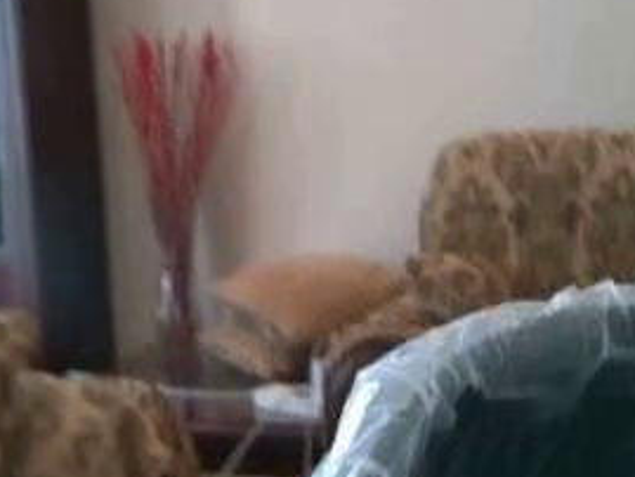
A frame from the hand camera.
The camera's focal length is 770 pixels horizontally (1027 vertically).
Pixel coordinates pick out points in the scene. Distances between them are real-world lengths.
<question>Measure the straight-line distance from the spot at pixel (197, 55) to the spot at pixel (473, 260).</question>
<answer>1.21 metres</answer>
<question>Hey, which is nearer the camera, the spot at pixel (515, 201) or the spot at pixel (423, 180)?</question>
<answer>the spot at pixel (515, 201)</answer>
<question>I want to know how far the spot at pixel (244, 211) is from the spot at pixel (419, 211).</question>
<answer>0.59 metres</answer>
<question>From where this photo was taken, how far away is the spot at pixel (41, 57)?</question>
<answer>2.42 metres</answer>
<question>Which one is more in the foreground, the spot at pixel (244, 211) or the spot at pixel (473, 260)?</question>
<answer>the spot at pixel (473, 260)</answer>
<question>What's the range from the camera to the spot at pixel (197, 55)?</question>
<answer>2.59 metres</answer>
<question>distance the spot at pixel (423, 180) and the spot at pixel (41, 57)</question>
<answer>1.22 metres</answer>
